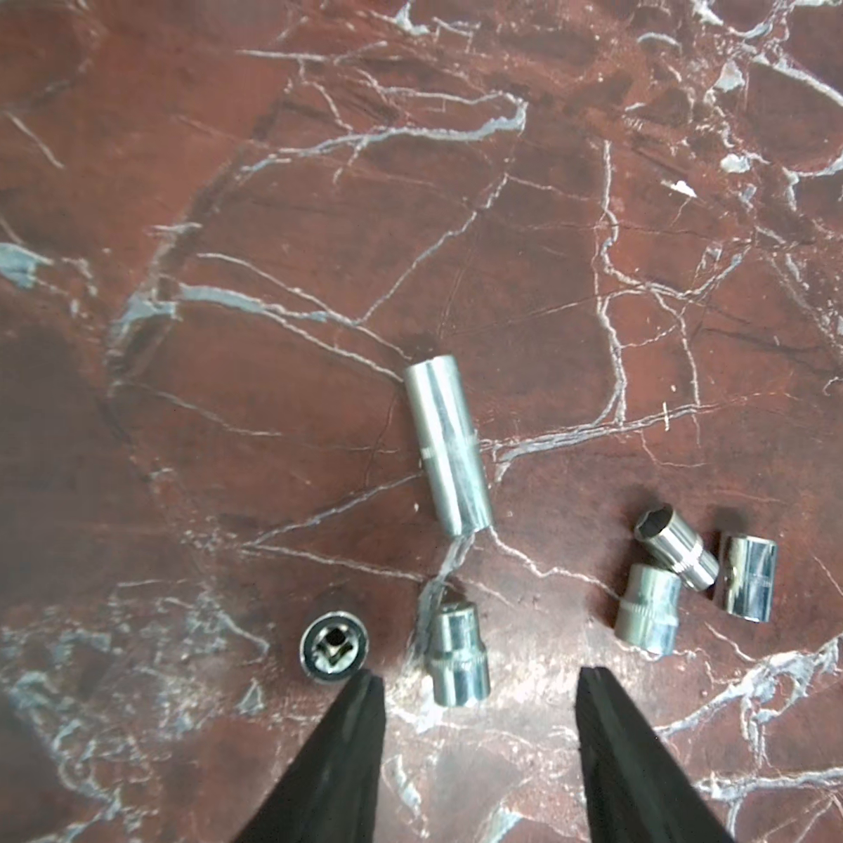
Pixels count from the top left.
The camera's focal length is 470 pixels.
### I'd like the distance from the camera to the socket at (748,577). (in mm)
The depth is 158 millimeters.

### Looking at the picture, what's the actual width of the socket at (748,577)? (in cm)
1.6 centimeters, roughly.

